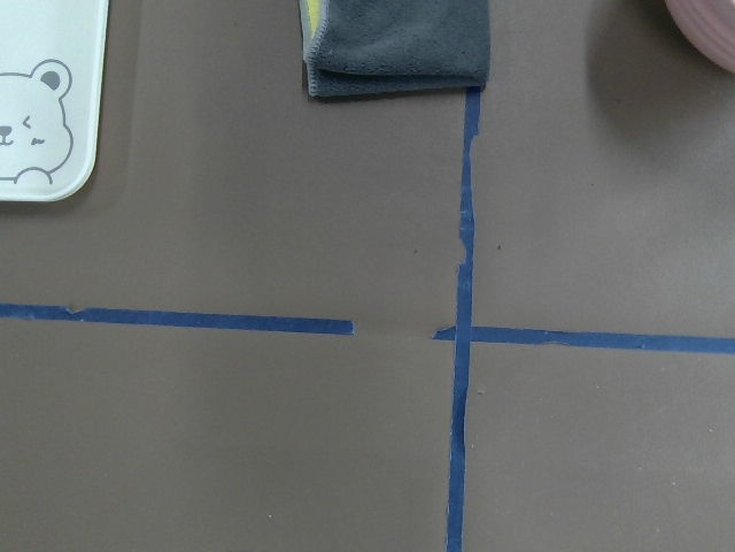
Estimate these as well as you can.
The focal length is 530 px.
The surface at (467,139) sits 35.7 cm from the camera.
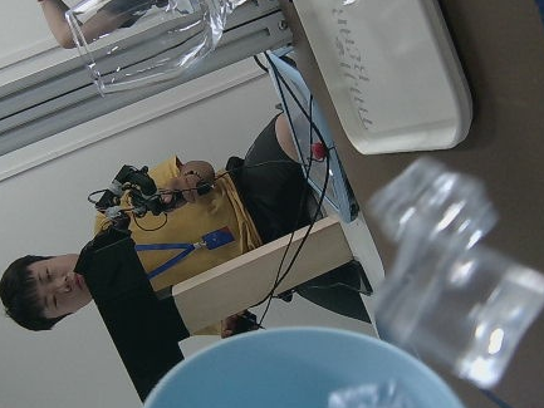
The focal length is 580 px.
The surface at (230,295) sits 125.6 cm from the camera.
